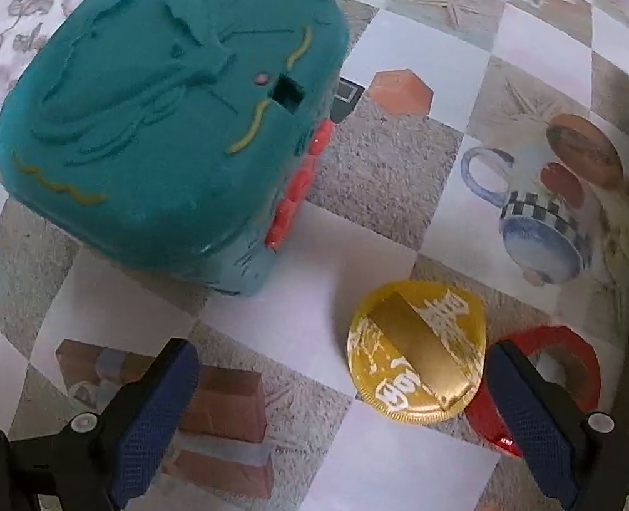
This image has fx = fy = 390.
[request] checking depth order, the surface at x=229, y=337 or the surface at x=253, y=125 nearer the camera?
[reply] The surface at x=253, y=125.
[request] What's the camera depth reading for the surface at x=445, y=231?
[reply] 0.149 metres.
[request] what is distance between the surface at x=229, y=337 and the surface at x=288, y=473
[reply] 0.057 metres.
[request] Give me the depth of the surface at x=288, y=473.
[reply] 0.127 metres.
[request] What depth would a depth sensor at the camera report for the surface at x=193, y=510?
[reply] 0.123 metres.
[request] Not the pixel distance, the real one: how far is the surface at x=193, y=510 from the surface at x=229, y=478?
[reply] 0.023 metres.
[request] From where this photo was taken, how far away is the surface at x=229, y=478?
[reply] 0.127 metres.
